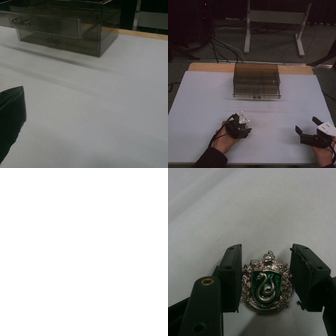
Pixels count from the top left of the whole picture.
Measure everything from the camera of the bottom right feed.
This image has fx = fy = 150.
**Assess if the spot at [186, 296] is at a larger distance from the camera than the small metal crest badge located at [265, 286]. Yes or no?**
yes

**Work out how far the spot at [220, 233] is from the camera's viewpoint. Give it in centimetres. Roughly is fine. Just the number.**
12

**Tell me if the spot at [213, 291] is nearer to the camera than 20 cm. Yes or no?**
yes

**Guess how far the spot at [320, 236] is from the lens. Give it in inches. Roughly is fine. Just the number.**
5

